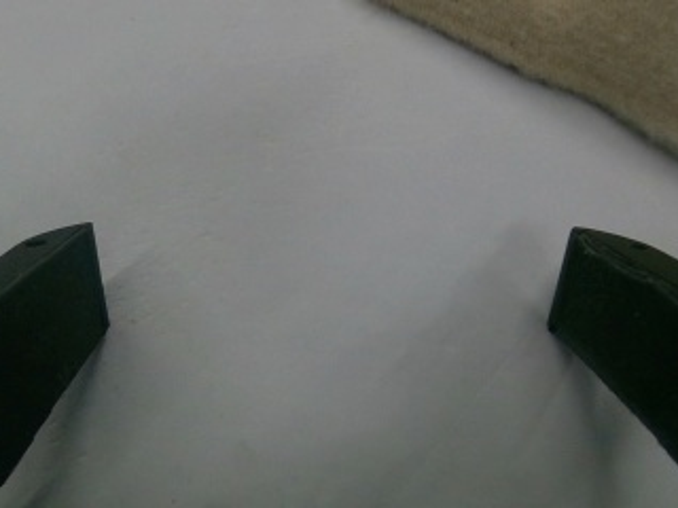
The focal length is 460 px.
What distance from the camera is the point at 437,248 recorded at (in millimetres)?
108

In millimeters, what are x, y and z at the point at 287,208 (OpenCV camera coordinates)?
(-12, -11, 108)

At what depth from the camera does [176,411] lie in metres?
0.087

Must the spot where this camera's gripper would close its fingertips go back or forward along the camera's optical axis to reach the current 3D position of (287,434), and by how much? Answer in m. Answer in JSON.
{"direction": "back", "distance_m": 0.020}

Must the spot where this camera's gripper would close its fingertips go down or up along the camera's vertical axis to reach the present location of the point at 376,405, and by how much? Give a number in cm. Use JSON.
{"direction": "down", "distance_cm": 3.5}

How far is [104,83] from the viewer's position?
0.388 ft

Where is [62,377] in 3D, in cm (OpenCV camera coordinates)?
(-4.5, 2.0, 7.0)

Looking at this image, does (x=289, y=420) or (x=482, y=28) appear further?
(x=482, y=28)

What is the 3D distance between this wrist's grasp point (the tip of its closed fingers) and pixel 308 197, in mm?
10

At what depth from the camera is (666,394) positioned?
0.067 m

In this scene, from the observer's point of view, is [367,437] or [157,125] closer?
[367,437]

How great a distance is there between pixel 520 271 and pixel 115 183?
0.318 feet

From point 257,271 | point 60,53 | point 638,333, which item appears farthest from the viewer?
point 60,53

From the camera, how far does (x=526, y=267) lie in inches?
4.26

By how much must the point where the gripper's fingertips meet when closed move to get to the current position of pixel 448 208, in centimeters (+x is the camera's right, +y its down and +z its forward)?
(3.1, -0.6, 0.5)

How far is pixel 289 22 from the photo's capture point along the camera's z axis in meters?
0.134

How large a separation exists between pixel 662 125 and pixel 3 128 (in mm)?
170

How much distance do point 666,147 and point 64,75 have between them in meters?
0.162

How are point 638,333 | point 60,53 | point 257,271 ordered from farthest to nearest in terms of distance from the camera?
1. point 60,53
2. point 257,271
3. point 638,333

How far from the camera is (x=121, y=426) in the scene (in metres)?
0.085

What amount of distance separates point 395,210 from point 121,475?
0.262 ft

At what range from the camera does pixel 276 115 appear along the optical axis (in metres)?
0.119

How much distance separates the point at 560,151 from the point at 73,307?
0.389 feet

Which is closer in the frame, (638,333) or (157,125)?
(638,333)

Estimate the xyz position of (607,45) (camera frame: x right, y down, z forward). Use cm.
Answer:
(7.1, -5.5, 12.8)

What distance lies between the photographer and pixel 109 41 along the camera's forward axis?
12.5 cm
